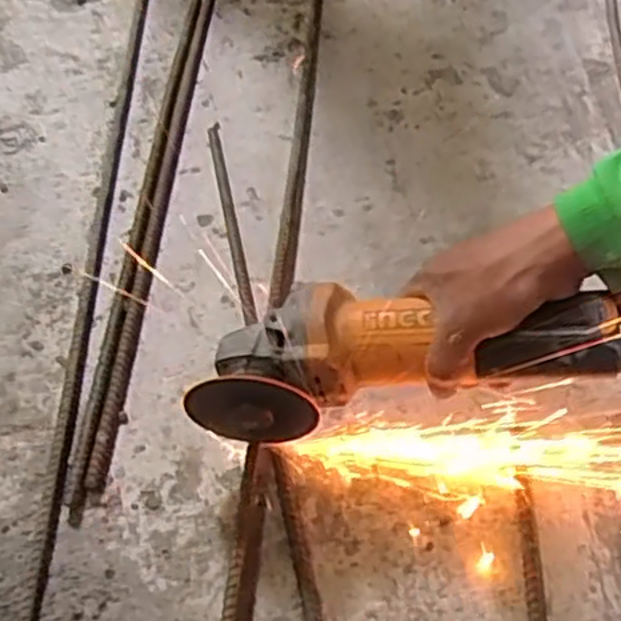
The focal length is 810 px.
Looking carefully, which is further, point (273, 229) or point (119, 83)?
point (119, 83)

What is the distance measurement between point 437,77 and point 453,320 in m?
0.477

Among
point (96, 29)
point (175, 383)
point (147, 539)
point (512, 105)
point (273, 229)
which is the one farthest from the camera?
point (96, 29)

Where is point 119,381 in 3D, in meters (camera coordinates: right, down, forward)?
(-0.146, 0.056, 0.622)

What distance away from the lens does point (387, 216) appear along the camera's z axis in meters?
0.746

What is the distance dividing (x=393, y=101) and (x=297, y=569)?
0.526m

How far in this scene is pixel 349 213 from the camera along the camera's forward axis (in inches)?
29.75

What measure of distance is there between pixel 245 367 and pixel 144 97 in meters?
0.445

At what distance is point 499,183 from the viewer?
0.774 meters

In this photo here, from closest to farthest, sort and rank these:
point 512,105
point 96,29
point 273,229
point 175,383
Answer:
point 175,383 < point 273,229 < point 512,105 < point 96,29

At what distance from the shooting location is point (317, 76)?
89.3 centimetres

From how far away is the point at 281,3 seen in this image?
3.270 ft

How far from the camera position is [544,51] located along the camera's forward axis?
91.5 centimetres

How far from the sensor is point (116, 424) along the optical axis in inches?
23.74

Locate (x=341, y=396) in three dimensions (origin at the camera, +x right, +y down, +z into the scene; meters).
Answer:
(0.021, 0.058, 0.538)

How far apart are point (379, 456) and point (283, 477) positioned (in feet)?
0.229

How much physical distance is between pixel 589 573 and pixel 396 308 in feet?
0.708

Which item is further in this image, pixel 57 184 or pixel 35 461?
pixel 57 184

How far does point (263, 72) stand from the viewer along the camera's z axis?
2.973 ft

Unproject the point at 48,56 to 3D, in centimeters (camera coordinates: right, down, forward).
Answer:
(-29.1, -28.0, 93.0)

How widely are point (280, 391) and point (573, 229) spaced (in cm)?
20.0

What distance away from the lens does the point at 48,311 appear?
0.678 metres

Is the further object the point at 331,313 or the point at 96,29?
the point at 96,29
